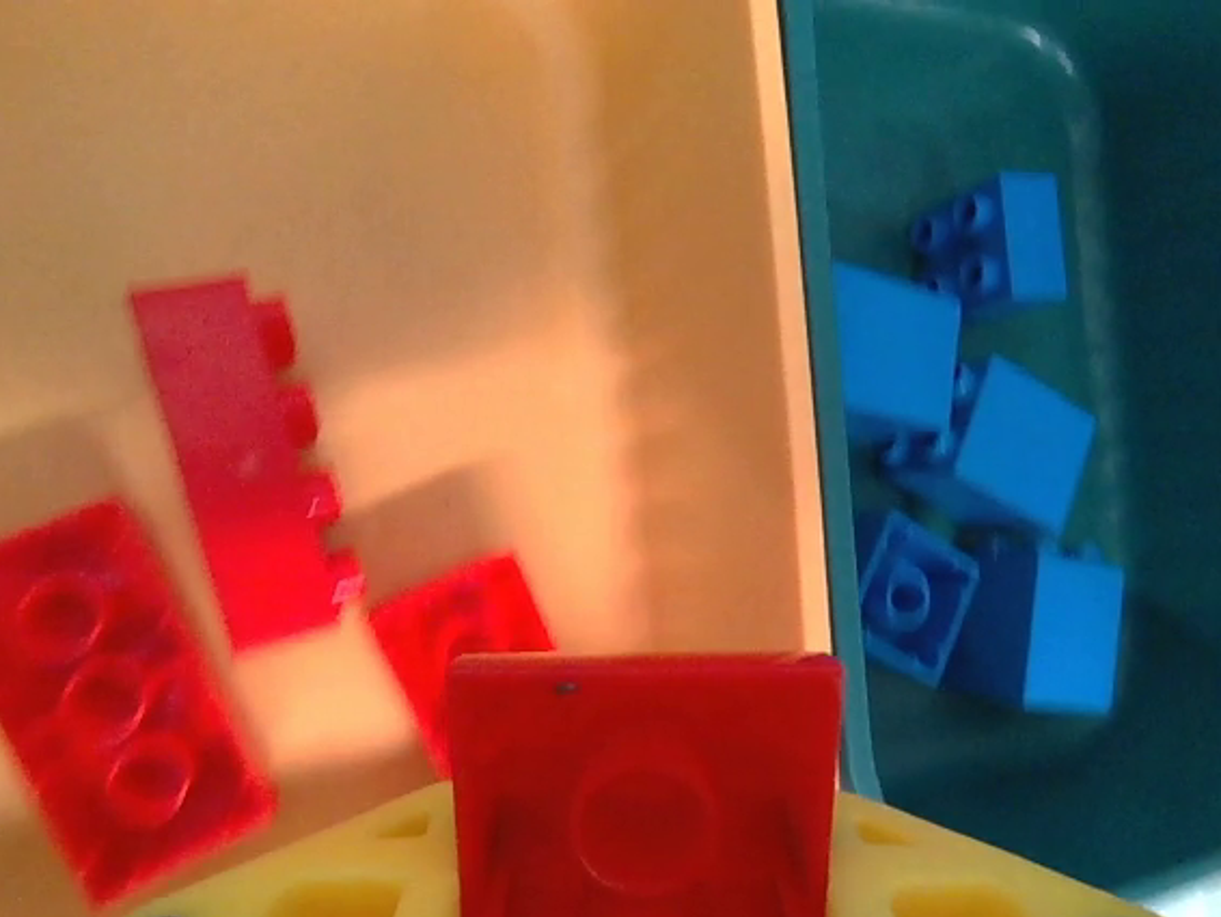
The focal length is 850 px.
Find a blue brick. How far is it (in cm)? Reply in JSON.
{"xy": [917, 581], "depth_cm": 21.0}
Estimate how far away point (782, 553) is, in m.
0.15
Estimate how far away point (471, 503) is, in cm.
19.0
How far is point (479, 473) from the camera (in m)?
0.19
